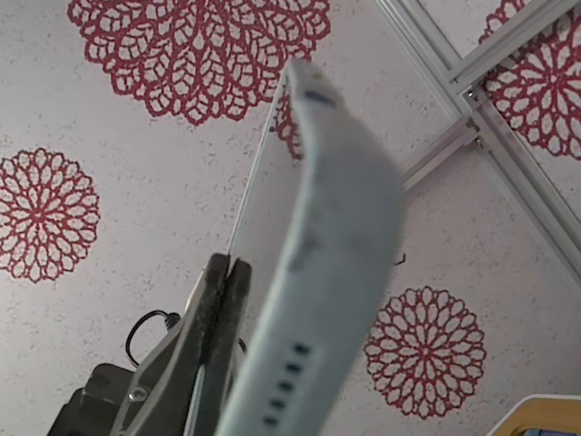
In this image, the depth of the spot at pixel (33,349) is roughly 0.65 m.
Going straight from the spot at pixel (9,329) to the spot at pixel (101,183) covers 0.22 m.
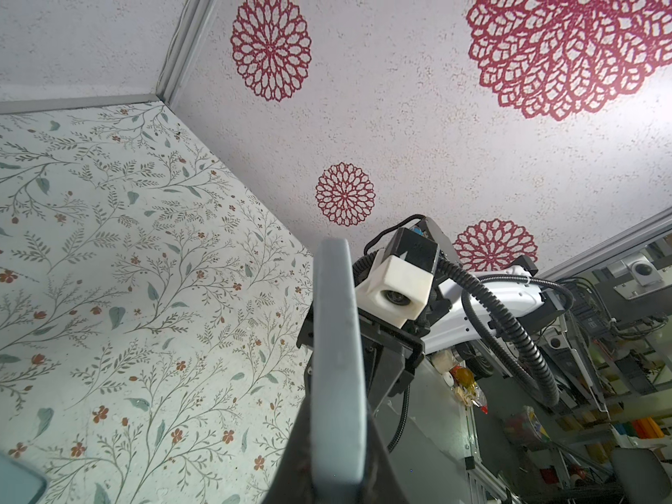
In this image, the depth of the spot at pixel (350,129) is roughly 0.70 m.
Going straight from the spot at pixel (357,402) to the spot at pixel (400,186) covers 0.71 m.
